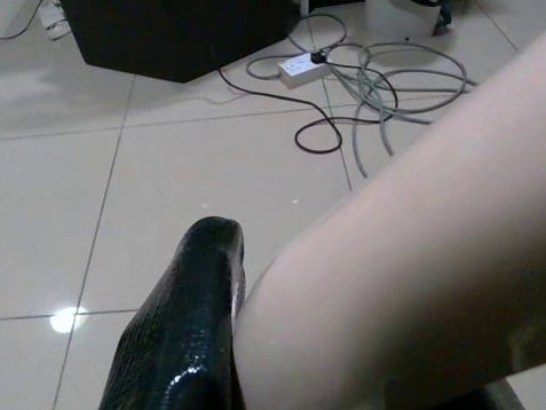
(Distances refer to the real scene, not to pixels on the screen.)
the spot at pixel <358, 162> → the spot at pixel <220, 86> length ... 46.0 cm.
sensor-to-spot at pixel <358, 162> distance ... 104.2 cm.
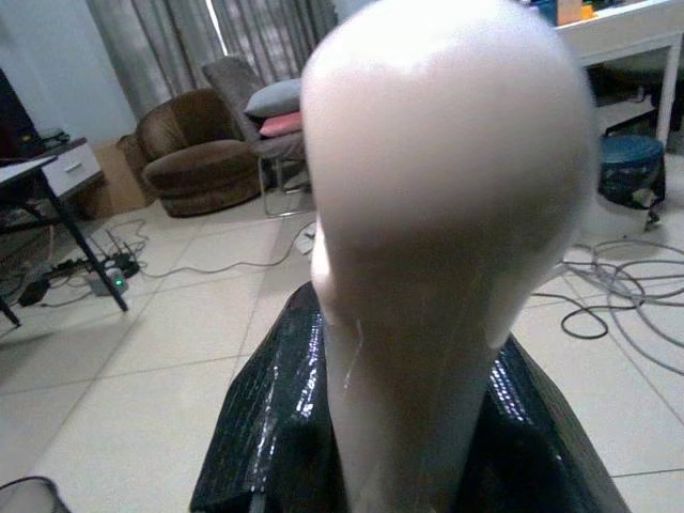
the spot at pixel <618, 300> → the spot at pixel <299, 326> length ... 139.7 cm.
sensor-to-spot at pixel <601, 323> distance ... 117.4 cm.
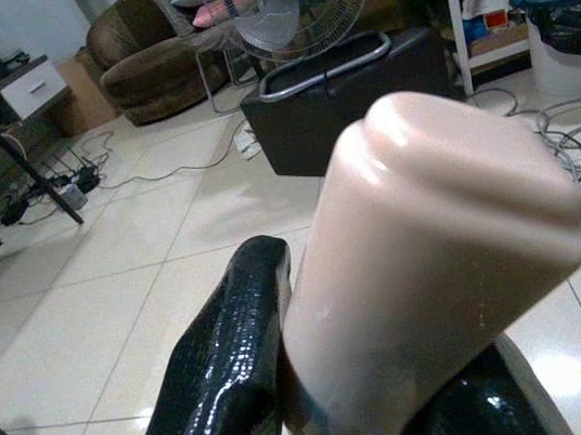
the spot at pixel <538, 117> → the spot at pixel <304, 380> length ... 134.5 cm.
sensor-to-spot at pixel <382, 401> distance ... 6.1 cm.
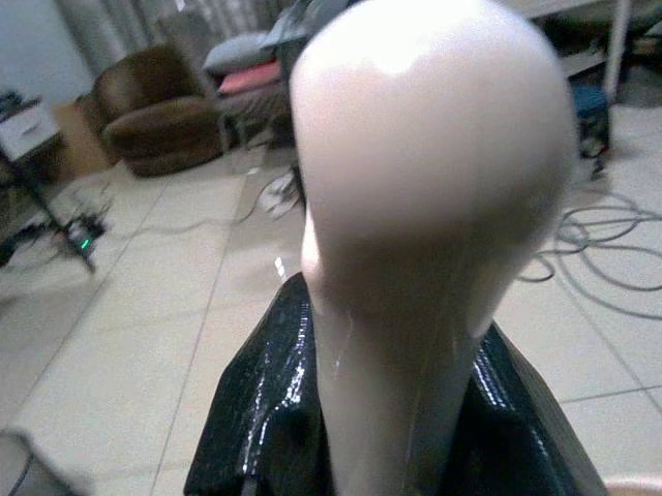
the spot at pixel <549, 271> → the spot at pixel <262, 374> length ... 129.1 cm.
sensor-to-spot at pixel <549, 271> distance ... 119.6 cm.
